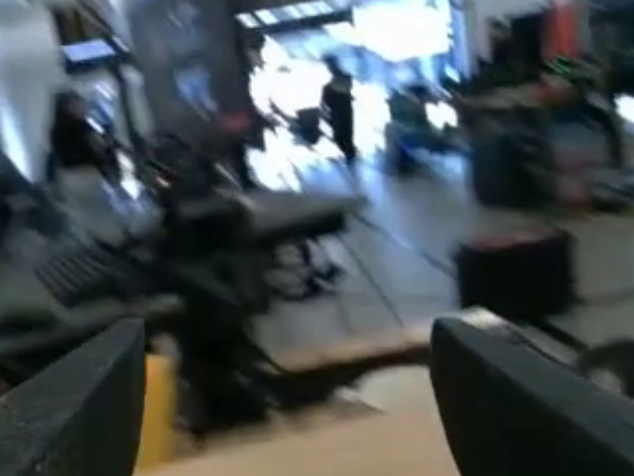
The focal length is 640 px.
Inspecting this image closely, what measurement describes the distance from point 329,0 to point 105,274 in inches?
172.41

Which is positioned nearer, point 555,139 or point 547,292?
point 547,292

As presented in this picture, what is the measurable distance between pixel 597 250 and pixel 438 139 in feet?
5.934

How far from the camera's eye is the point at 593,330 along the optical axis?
2604 millimetres

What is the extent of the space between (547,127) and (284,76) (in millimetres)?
1890

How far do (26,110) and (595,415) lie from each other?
5.242 meters

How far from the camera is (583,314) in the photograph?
2.758 meters

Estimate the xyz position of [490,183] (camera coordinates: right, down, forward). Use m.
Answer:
(1.118, -0.359, 4.408)

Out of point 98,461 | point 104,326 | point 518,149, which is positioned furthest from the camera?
point 518,149

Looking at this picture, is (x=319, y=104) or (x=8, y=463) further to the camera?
(x=319, y=104)

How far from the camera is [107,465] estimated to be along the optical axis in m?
0.082

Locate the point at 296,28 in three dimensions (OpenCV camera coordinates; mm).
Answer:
(-168, -1575, 4870)

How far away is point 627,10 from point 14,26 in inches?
164.14

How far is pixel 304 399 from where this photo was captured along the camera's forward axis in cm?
77.5

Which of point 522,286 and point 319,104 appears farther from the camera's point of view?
point 319,104

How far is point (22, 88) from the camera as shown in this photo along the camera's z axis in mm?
4666

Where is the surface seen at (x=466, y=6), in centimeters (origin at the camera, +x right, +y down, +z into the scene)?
(109.4, -171.7, 494.7)

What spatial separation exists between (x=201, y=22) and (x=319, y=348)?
638mm

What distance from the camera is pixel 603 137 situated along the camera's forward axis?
4368 millimetres

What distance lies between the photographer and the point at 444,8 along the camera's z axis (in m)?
4.939

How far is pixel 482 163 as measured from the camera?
444.0cm

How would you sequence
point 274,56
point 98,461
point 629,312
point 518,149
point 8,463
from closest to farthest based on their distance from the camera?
point 8,463 < point 98,461 < point 629,312 < point 518,149 < point 274,56

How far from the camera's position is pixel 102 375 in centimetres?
8.0
